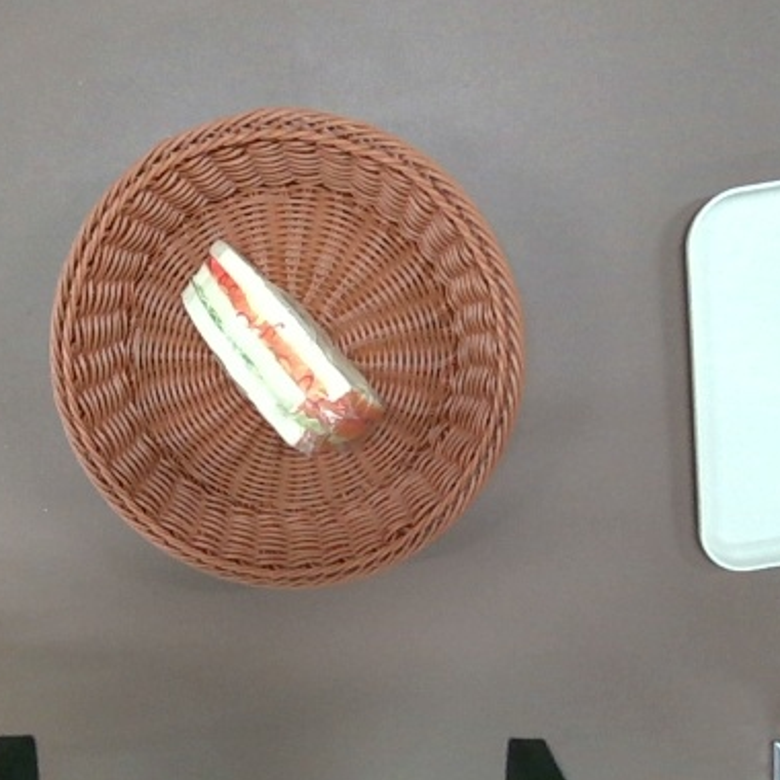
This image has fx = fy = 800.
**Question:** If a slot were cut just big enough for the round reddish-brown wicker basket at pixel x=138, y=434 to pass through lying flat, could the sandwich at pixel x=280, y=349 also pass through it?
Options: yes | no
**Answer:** yes

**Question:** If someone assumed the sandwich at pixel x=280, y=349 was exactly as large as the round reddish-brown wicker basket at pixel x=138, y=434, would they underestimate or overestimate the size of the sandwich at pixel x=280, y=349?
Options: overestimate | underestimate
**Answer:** overestimate

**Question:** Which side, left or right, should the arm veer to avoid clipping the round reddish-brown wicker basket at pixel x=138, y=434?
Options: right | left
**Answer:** right

